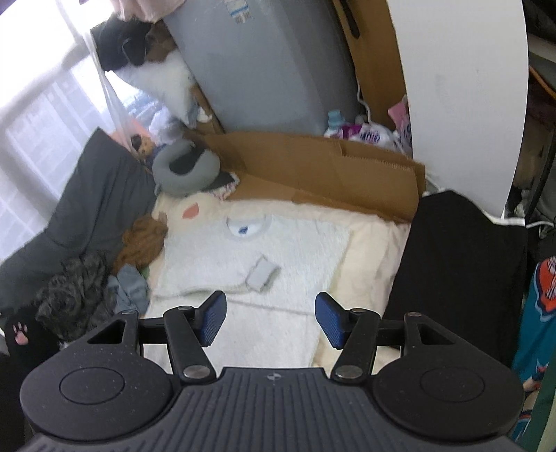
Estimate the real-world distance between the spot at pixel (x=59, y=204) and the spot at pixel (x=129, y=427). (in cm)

120 cm

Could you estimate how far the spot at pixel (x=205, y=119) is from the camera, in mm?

925 mm

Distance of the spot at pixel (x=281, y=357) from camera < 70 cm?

yes

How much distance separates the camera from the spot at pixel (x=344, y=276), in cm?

61 cm

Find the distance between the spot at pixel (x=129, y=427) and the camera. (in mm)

34 mm

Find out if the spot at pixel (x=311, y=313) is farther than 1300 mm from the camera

no

